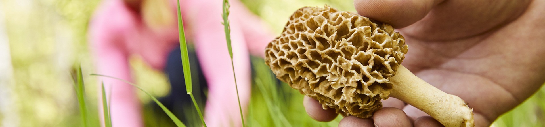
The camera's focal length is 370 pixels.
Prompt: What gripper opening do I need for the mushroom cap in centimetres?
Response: 4.6 centimetres

